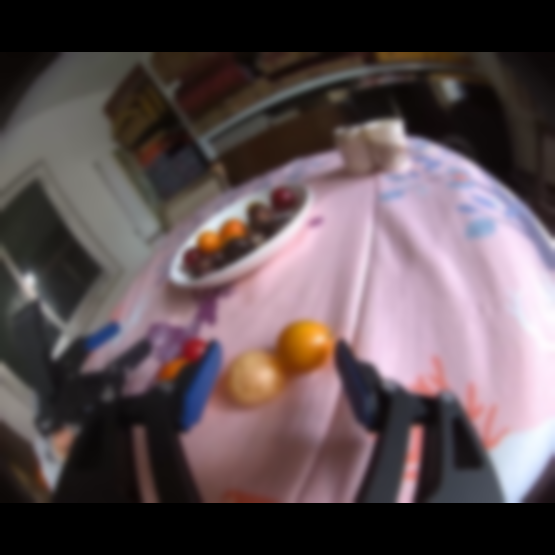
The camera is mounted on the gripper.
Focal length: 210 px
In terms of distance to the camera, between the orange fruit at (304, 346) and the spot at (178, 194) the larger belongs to the spot at (178, 194).
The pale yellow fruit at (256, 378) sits 5in from the camera.
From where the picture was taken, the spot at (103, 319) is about 39in away.
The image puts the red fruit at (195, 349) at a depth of 7in.
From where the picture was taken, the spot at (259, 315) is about 8in away.
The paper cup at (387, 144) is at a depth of 10in.
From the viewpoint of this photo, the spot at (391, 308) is 6in away.
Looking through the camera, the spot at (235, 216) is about 16in away.
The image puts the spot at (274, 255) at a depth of 11in.
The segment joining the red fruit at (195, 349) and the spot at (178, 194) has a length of 58in.
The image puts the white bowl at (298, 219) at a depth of 9in.
